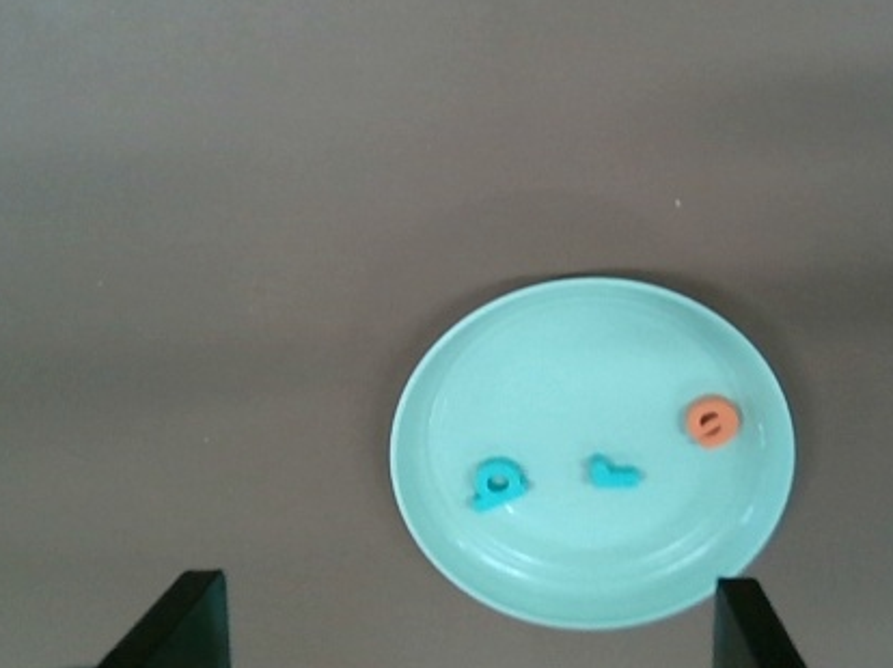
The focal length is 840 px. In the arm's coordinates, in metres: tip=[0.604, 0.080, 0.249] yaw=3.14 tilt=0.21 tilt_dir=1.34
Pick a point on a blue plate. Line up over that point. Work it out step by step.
Blue plate: pixel (555, 483)
Spot straight below the gripper: (530, 252)
Offset right in the picture: about 0.012 m
Offset up in the picture: about -0.126 m
Picture right, in the arm's axes = (cos(yaw), sin(yaw)) = (cos(3.14), sin(3.14)) = (-1.000, 0.002)
Picture up, in the arm's axes = (-sin(yaw), cos(yaw)) = (-0.002, -1.000)
Move = offset right * picture right + offset up * picture up = 0.012 * (-1.000, 0.002) + (-0.126) * (-0.002, -1.000) = (-0.012, 0.126) m
New position = tip + move = (0.604, 0.080) + (-0.012, 0.126) = (0.592, 0.206) m
Distance to move = sqrt((-0.012)^2 + 0.126^2) = 0.127 m
Already lined up (within 0.02 m)? 0.127 >= 0.02, so no
